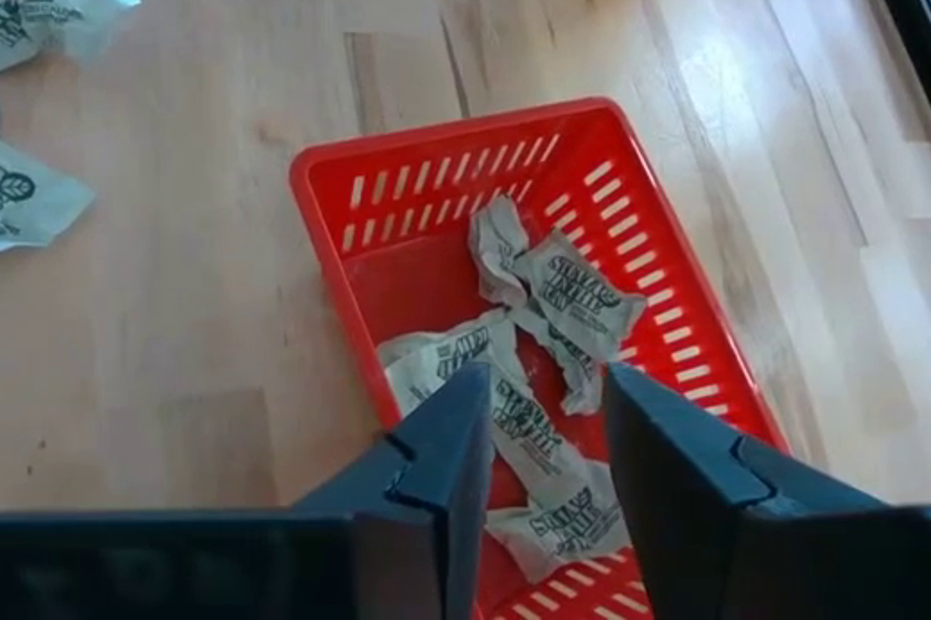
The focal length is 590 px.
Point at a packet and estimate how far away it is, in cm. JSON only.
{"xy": [592, 314], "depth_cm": 20.6}
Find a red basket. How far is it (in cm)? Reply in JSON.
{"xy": [390, 189], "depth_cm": 17.4}
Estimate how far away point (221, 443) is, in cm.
16.9
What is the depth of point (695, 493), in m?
0.071
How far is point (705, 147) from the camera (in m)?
0.294
